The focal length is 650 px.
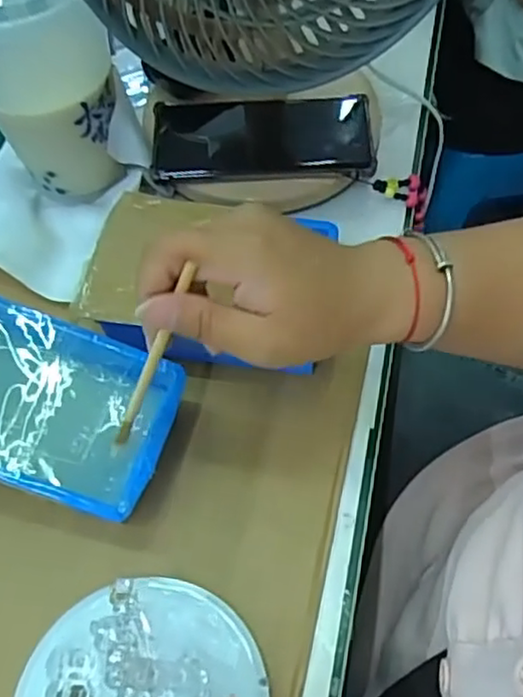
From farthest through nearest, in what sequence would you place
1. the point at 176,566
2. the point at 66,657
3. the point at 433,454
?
the point at 433,454 → the point at 176,566 → the point at 66,657

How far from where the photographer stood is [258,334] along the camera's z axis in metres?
0.284

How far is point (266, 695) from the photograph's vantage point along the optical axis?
336 mm

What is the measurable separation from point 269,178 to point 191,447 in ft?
0.691

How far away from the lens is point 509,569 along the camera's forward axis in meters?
0.267

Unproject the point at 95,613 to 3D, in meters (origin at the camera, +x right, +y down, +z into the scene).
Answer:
(-0.088, 0.142, 0.351)

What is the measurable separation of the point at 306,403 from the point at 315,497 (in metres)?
0.059

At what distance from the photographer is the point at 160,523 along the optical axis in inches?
15.47

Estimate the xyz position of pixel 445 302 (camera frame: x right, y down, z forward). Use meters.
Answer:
(0.094, -0.023, 0.330)

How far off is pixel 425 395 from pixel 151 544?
22.8 cm

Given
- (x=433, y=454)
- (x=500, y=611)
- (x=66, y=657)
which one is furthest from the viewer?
(x=433, y=454)

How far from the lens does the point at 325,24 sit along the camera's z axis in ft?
1.212

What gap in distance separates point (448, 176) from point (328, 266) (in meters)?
0.668

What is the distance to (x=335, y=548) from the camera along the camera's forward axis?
1.255ft

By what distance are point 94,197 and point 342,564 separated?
1.075ft

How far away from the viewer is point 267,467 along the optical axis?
40.5 centimetres

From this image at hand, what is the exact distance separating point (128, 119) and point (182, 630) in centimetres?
34.6

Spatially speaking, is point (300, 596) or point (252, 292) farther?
point (300, 596)

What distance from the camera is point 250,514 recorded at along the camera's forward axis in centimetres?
39.4

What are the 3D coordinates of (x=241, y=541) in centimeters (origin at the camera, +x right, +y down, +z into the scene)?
(-1.1, 11.5, 38.7)

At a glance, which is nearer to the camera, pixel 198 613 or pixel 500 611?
pixel 500 611

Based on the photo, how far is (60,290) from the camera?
0.468 meters

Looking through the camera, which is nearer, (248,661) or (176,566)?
(248,661)
